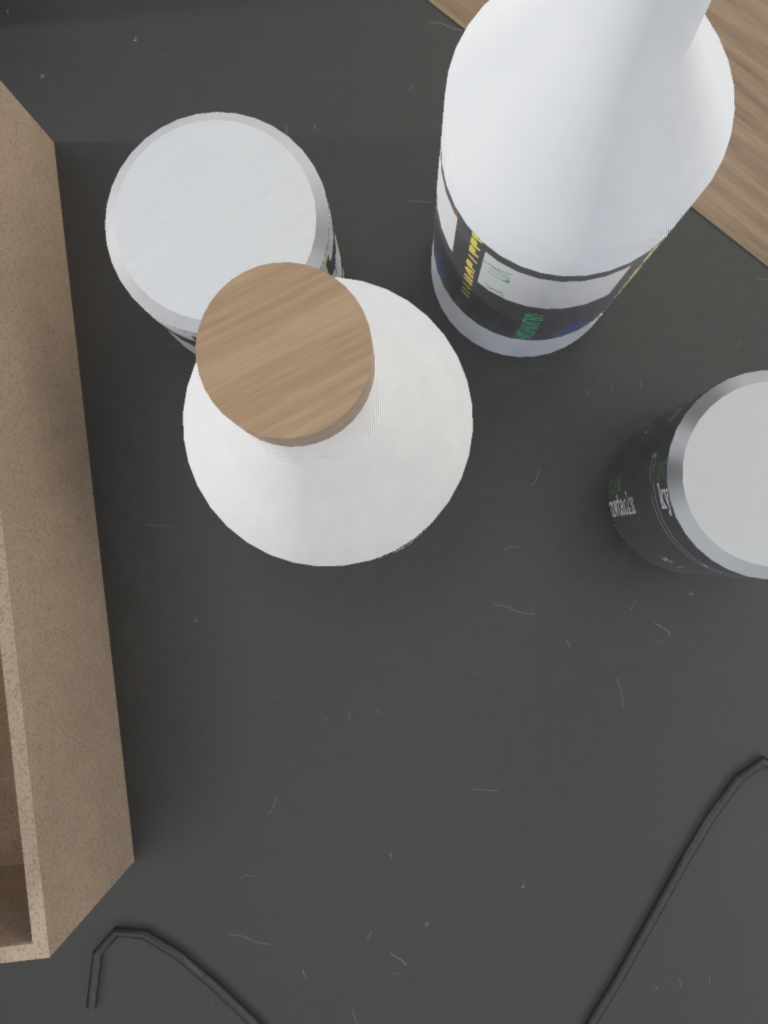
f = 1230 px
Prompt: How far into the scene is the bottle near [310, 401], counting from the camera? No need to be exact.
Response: 8in or so.

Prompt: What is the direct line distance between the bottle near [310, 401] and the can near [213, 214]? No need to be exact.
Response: Estimated: 8in.

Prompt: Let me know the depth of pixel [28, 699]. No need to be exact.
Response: It's 16in away.

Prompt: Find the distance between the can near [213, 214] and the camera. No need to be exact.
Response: Depth: 16in.

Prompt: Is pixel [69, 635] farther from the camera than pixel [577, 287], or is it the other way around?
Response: Pixel [69, 635], it's more distant.

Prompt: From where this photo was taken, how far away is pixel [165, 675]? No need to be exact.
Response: The camera is 20in from pixel [165, 675].

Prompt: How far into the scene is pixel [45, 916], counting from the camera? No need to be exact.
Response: Roughly 15in.

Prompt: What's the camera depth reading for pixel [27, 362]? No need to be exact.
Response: 17in from the camera.

